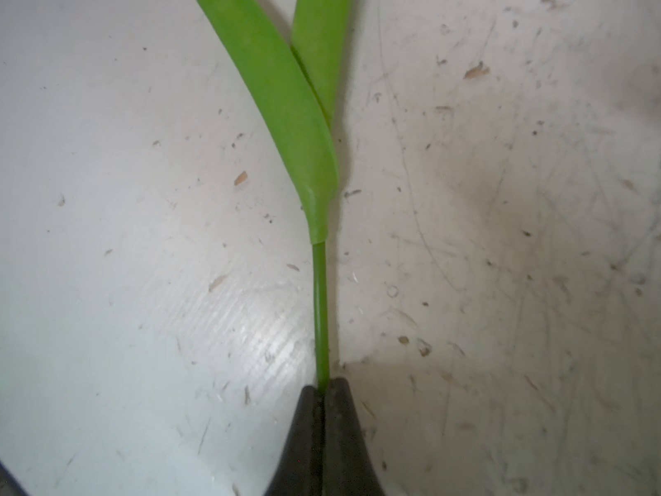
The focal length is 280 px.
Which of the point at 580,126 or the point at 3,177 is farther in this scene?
the point at 3,177

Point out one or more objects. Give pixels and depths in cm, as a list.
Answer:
- leaves (291, 108): 9.5 cm

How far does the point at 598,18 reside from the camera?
0.095 meters

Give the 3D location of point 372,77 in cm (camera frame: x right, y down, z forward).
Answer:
(1.5, -6.0, 10.3)

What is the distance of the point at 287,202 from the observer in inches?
4.13

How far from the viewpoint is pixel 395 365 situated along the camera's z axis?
0.318 ft

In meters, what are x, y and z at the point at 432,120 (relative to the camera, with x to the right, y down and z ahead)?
(0.036, -0.042, 0.100)

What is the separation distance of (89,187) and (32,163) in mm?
34

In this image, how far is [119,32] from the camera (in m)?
0.120

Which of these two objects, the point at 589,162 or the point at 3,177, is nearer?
the point at 589,162

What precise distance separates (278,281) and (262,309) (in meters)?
0.011

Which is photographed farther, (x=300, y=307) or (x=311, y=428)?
(x=300, y=307)

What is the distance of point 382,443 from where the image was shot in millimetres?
96

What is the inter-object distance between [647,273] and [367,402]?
3.75 inches

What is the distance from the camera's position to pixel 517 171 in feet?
0.314

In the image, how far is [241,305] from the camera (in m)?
0.105

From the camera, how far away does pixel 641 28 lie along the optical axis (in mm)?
94

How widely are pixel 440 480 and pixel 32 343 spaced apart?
17.1cm
